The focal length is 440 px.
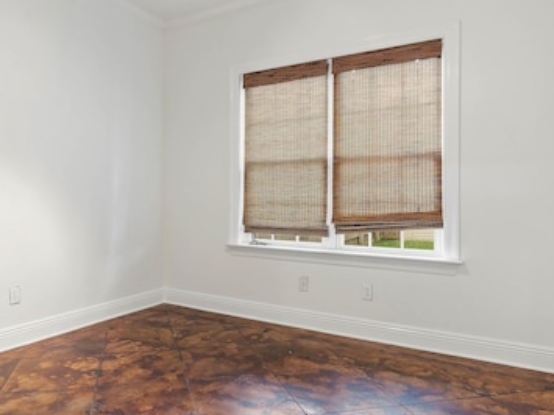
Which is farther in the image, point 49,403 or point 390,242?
point 390,242

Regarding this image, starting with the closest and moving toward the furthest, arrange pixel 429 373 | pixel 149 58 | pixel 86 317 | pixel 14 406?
pixel 14 406, pixel 429 373, pixel 86 317, pixel 149 58

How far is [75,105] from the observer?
3.36 m

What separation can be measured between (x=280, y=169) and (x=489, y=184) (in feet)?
5.03

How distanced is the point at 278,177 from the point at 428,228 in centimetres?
124

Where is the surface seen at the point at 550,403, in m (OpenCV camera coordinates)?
(1.36, 1.00, 2.52)

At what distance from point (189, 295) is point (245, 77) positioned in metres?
2.10

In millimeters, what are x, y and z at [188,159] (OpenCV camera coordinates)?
(-873, -458, 4187)

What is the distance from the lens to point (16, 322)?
2.94 meters

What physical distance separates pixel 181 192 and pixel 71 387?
221 cm

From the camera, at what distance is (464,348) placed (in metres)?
3.17

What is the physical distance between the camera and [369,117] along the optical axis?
3.46 m

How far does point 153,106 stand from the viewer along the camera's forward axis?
419 centimetres

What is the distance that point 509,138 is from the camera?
304cm

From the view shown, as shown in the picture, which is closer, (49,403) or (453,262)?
(49,403)

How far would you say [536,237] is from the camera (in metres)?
3.00

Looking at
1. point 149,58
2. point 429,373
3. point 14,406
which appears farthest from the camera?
point 149,58

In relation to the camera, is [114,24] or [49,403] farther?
[114,24]

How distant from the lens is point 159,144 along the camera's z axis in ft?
14.0

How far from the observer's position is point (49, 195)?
3.15 meters

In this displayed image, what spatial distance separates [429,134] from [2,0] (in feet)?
10.2

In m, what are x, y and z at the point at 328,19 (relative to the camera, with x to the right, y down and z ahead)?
(0.38, -1.48, 3.57)

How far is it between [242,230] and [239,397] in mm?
1852
